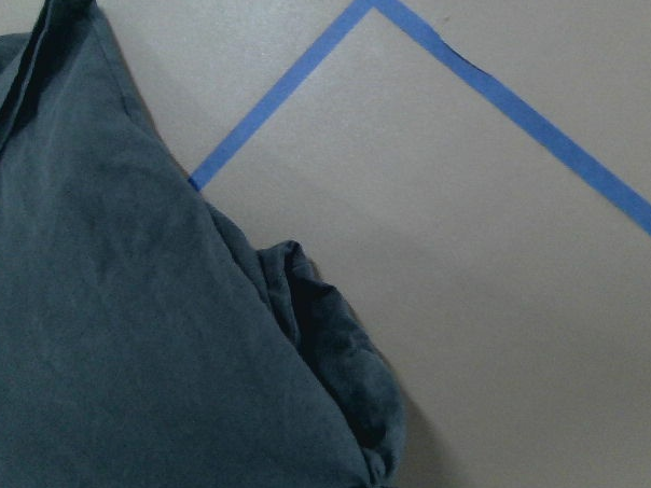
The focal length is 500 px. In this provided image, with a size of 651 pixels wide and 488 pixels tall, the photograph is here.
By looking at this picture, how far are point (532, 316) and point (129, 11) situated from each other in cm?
26.4

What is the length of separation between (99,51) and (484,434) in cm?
27.6

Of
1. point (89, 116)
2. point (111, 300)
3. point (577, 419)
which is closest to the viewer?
point (577, 419)

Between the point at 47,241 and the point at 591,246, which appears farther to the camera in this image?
the point at 47,241

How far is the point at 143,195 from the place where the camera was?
0.245 metres

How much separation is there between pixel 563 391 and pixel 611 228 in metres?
0.071

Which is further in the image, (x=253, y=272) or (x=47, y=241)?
(x=47, y=241)

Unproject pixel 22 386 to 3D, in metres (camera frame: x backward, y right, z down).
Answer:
(-0.247, -0.150, 0.070)

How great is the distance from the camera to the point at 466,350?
0.215 metres

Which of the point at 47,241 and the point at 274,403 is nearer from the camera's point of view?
the point at 274,403

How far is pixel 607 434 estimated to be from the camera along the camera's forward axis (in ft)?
0.652

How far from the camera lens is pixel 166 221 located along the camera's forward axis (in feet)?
0.790

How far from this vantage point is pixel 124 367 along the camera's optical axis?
9.17 inches

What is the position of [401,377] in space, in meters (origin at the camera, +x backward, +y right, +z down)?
(-0.220, 0.034, 0.059)

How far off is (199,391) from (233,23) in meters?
0.187

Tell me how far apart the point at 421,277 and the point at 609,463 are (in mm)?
105

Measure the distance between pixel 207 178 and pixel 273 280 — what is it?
0.220 ft

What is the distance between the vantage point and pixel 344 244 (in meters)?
0.234

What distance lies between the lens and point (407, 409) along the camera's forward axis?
218mm

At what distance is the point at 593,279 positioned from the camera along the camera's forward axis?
20.7 centimetres

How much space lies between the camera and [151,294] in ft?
0.773

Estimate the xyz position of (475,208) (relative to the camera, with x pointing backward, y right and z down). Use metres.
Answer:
(-0.222, 0.067, -0.016)

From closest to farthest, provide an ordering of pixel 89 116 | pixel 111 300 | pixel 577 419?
1. pixel 577 419
2. pixel 111 300
3. pixel 89 116
